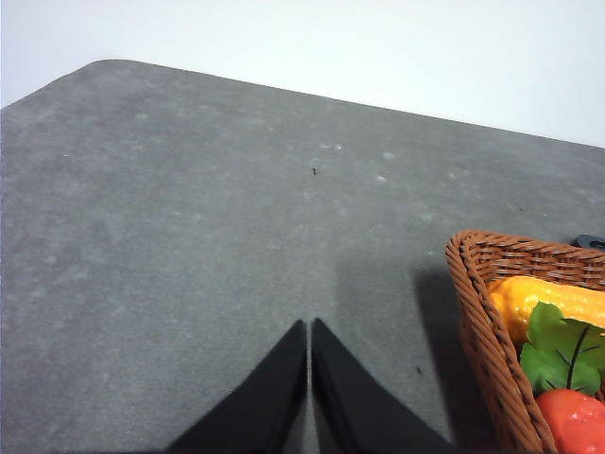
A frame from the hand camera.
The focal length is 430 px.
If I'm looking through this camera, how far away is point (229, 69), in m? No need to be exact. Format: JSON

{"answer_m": 0.71}

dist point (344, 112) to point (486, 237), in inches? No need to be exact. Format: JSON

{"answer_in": 17}

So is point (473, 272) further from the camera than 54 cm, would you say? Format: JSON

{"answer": false}

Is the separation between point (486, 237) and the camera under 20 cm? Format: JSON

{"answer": false}

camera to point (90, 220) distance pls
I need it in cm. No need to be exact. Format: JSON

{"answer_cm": 34}

